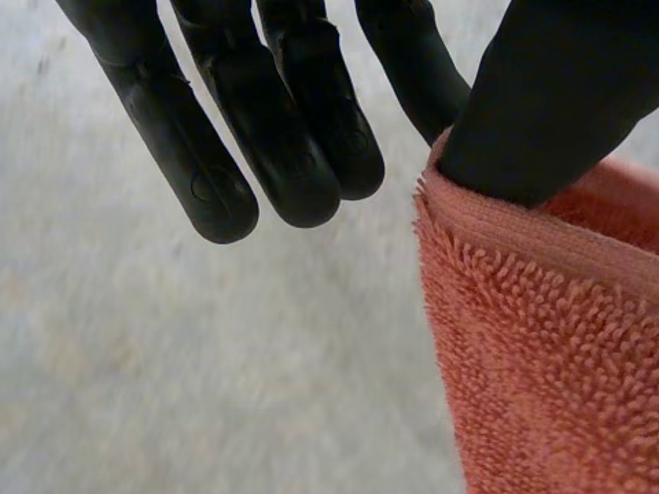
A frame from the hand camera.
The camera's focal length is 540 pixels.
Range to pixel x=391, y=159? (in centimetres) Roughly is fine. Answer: Looks like 78 centimetres.
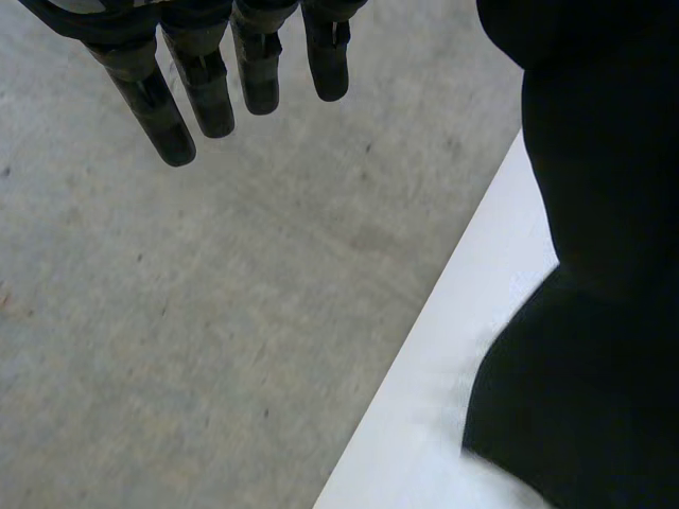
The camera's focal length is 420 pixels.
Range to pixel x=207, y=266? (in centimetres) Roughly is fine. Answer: Looks like 49 centimetres.
